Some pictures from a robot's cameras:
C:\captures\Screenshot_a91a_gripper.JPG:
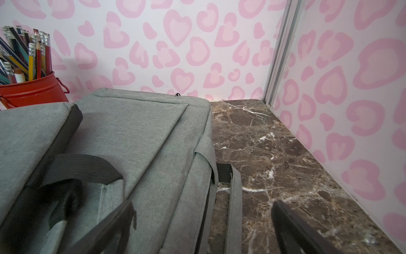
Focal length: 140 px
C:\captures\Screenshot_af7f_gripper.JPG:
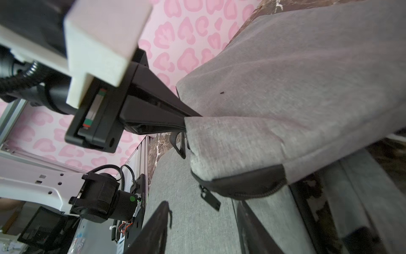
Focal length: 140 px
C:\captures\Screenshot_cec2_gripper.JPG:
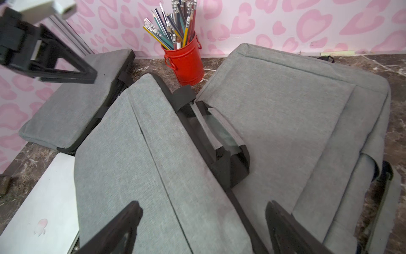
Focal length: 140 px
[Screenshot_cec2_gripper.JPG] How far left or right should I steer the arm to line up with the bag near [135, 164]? Left by 4.4 in
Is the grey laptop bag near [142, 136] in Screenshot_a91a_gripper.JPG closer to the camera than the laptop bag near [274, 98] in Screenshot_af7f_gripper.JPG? No
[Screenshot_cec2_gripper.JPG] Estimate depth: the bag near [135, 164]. 9.3 in
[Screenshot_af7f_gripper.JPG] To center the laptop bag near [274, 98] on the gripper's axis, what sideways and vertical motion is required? Right by 2.8 in, up by 1.9 in
